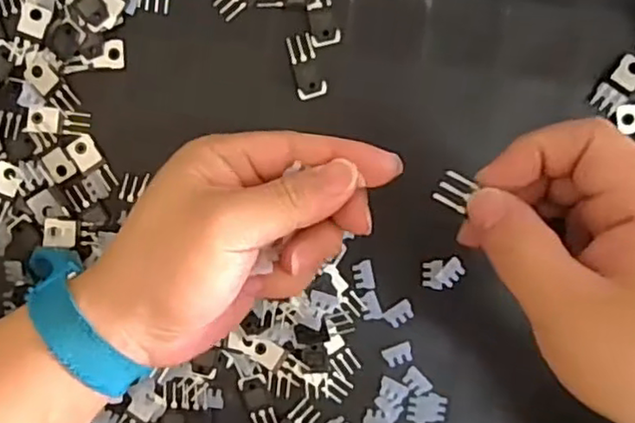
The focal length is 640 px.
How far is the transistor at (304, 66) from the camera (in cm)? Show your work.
Opposite edges: (300, 33), (314, 100)
True size ≈ 3.8 cm
Size in pixels = √((314 − 300)² + (100 − 33)²) = 68 px
Depth = focal length × true size / size in pixels = 640 × 3.8 / 68 = 35.8 cm
